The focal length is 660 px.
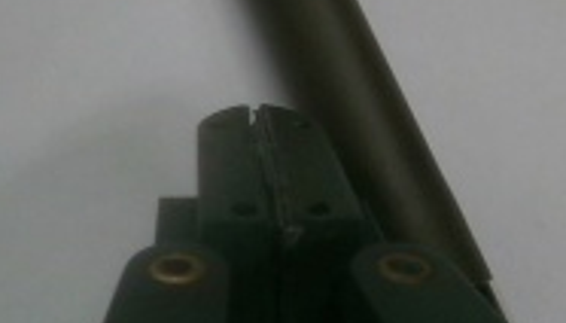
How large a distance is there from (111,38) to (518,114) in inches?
3.47

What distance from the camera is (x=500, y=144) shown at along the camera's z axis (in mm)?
146

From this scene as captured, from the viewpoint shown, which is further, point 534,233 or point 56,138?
point 534,233

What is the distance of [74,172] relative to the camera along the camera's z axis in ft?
0.380

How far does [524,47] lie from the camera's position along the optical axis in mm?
156

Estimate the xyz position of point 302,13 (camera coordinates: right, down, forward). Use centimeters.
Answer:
(0.3, -2.3, 10.5)

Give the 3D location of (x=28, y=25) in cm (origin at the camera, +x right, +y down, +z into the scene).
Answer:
(-4.9, -2.6, 12.1)

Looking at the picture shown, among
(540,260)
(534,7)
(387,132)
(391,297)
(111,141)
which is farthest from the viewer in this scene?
(534,7)

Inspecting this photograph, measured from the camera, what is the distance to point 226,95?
0.426 feet

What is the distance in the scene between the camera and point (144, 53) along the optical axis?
12.7 cm

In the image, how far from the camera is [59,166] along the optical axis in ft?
0.378

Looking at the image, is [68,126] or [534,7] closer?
[68,126]

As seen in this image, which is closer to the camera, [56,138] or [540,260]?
[56,138]

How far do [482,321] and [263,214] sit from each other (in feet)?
0.083

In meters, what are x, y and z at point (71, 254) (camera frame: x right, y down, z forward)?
(-0.037, 0.016, 0.111)

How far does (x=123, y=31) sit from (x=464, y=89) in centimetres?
7.3

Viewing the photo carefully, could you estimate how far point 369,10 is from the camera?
0.146 metres

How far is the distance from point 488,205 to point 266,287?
0.075 meters

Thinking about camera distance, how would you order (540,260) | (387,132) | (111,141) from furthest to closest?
1. (540,260)
2. (111,141)
3. (387,132)

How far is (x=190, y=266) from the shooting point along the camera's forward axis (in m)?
0.071

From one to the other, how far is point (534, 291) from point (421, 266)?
73 mm

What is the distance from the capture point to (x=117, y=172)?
0.118 m
